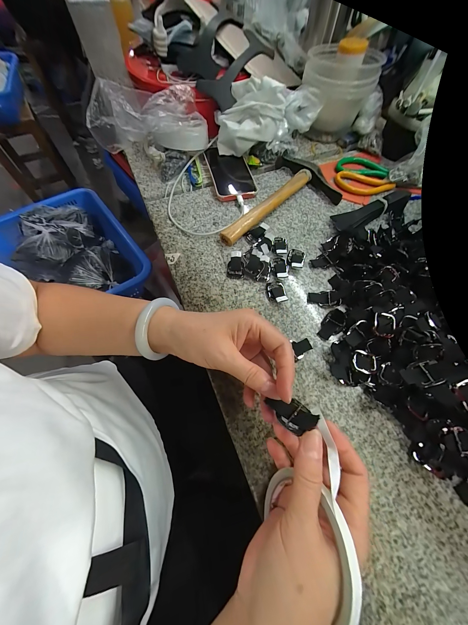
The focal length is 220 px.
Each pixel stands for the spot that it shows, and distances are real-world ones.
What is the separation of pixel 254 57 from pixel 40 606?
75.4 centimetres

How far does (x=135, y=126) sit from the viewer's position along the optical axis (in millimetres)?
375

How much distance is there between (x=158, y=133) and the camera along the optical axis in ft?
1.23

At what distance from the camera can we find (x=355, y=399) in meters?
0.26

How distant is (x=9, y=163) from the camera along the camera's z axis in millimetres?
1347

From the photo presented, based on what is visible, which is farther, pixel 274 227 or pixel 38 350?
pixel 274 227

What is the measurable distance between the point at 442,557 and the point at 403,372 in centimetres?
16.0

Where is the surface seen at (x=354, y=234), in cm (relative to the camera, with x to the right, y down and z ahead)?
(18.7, -12.2, 34.9)

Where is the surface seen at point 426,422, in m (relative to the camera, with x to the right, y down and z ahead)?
(0.203, 0.115, 0.237)

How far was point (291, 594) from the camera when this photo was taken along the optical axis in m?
0.13

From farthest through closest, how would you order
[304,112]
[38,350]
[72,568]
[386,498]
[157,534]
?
[304,112]
[38,350]
[157,534]
[386,498]
[72,568]

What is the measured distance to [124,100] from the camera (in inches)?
14.11

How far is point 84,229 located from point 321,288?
2.095ft

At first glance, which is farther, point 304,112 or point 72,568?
point 304,112

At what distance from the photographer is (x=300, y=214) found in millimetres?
389

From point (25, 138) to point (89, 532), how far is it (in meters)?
2.07

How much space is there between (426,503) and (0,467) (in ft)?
1.17

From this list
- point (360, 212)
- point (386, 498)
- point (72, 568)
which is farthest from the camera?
point (360, 212)

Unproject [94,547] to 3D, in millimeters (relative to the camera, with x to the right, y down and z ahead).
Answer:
(-119, 199, 191)

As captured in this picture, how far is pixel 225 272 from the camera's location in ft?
1.09

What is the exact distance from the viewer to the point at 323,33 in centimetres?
46.7

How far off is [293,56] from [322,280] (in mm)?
533
